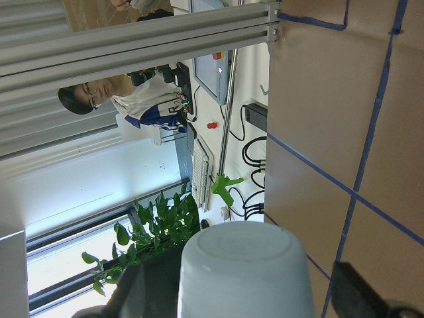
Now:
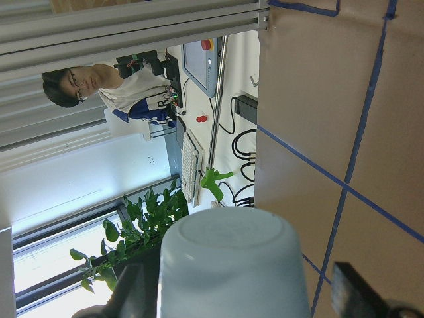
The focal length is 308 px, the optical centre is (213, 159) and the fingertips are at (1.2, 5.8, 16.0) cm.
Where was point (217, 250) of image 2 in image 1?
[230, 262]
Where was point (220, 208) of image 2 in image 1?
[232, 222]
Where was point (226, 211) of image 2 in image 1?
[239, 226]
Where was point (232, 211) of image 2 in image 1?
[245, 226]
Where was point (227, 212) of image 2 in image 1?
[240, 226]
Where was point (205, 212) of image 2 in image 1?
[220, 227]
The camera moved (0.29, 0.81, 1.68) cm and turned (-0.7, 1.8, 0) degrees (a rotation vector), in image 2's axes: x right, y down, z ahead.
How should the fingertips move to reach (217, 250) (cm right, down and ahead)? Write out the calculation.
Same point in image 1: (230, 262)
Lens distortion: small
Corrected for the turn = (230, 262) rotated by (0.7, -1.8, 0) degrees = (220, 258)
Shift in y = 258 - 250 = 8 px, too small to triangulate
Depth ≈ 11.5 cm
Right of the camera = (x - centre x) * depth / focal length = (217 - 213) * 11.5 / 308 = 0.1 cm
Down from the camera = (y - centre y) * depth / focal length = (250 - 159) * 11.5 / 308 = 3.4 cm
Offset = (right, down, depth) - fingertips = (0.1, 3.4, 11.5) - (1.2, 5.8, 16.0) = (-1.1, -2.4, -4.5) cm
Between the fingers? no
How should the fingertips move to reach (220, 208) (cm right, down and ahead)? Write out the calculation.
Same point in image 1: (232, 222)
Lens distortion: small
Corrected for the turn = (232, 222) rotated by (0.7, -1.8, 0) degrees = (222, 218)
Shift in y = 218 - 208 = 10 px
Pixels from centre = 218 - 159 = 59 px
Depth = (focal length * move down - pixels from centre * move ahead) / shift = (308 * 0.81 - 59 * 1.68) / 10 = (249.48 - 99.12) / 10 = 150.36 / 10 = 15.0 cm
Right of the camera = (x - centre x) * depth / focal length = (220 - 213) * 15.0 / 308 = 0.3 cm
Down from the camera = (y - centre y) * depth / focal length = (208 - 159) * 15.0 / 308 = 2.4 cm
Offset = (right, down, depth) - fingertips = (0.3, 2.4, 15.0) - (1.2, 5.8, 16.0) = (-0.9, -3.4, -1.0) cm
Between the fingers? no
